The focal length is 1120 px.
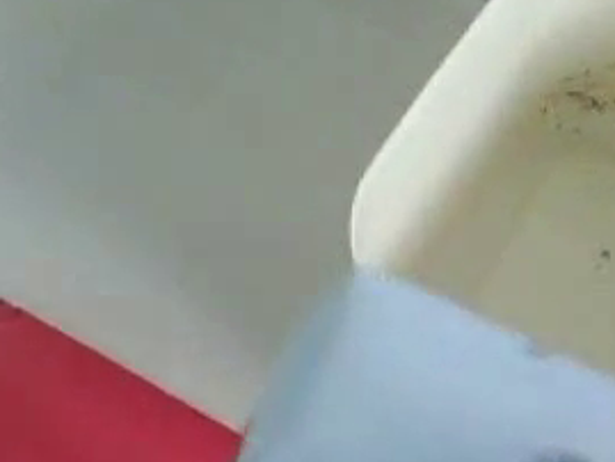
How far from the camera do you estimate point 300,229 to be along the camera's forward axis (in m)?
0.53

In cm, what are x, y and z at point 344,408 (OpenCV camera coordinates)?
(0.3, 1.3, 8.5)

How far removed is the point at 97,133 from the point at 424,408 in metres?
0.49

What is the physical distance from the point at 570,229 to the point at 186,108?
0.642 ft

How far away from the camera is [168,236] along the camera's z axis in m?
0.53

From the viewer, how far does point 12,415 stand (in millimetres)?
465

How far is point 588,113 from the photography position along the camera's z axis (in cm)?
56.4

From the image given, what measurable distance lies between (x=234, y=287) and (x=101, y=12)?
0.17 metres

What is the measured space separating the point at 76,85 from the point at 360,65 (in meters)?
0.14

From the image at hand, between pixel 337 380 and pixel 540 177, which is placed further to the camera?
pixel 540 177

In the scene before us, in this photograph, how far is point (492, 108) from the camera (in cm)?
49.0

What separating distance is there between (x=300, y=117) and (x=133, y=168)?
8.3 centimetres

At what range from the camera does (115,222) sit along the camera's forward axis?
1.740ft

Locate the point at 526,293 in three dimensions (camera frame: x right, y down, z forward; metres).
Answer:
(0.101, 0.029, 0.513)

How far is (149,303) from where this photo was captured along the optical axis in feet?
1.67

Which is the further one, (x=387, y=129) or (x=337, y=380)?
(x=387, y=129)

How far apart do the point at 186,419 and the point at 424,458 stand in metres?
0.39

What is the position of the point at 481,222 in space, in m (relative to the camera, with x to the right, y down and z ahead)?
(0.082, -0.004, 0.529)

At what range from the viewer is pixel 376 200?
37.8cm

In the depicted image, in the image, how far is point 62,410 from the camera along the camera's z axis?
0.47m
